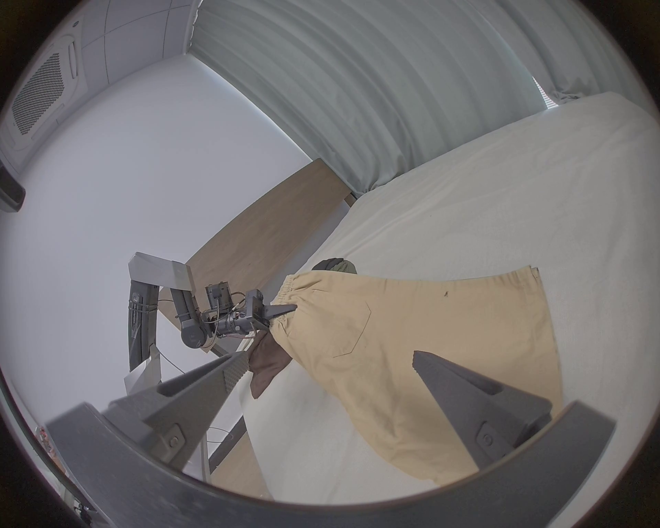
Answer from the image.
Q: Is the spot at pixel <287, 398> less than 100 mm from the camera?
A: no
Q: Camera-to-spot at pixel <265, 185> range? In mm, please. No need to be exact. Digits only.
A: 1120
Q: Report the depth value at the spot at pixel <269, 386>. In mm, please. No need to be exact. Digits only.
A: 410
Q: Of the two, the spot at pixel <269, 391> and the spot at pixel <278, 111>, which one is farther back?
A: spot at pixel <278, 111>
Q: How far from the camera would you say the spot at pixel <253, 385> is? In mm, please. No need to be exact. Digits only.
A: 437
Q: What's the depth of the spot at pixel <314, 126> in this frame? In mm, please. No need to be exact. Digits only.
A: 1124
